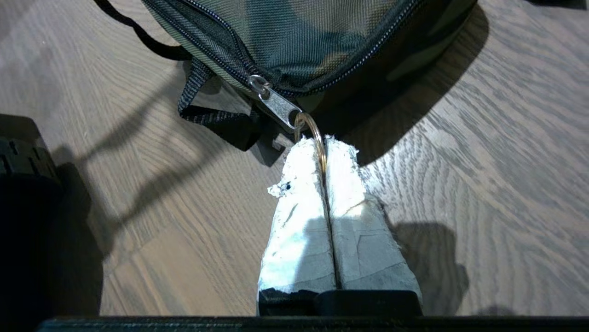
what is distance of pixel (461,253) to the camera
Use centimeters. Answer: 26.5 centimeters
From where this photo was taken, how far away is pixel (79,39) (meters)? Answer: 0.421 meters
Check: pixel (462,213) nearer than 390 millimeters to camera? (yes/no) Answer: yes
